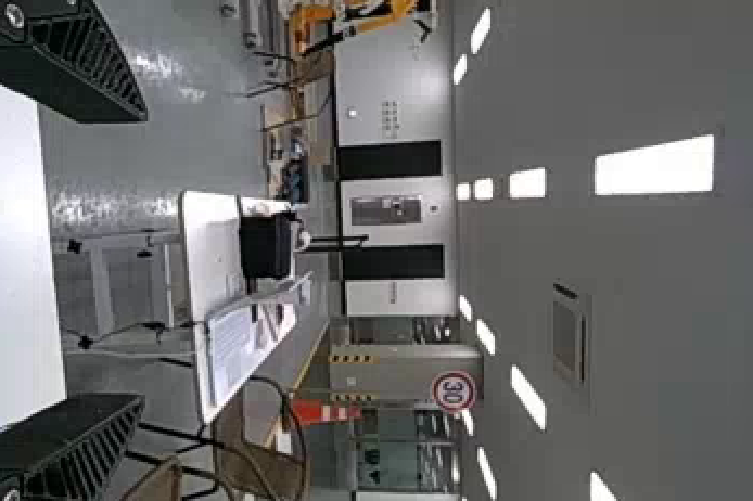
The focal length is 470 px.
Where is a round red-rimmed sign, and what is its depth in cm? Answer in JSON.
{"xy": [454, 391], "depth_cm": 487.6}
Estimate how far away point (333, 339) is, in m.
9.907
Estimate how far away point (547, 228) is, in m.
4.605
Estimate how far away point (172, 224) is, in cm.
265.4
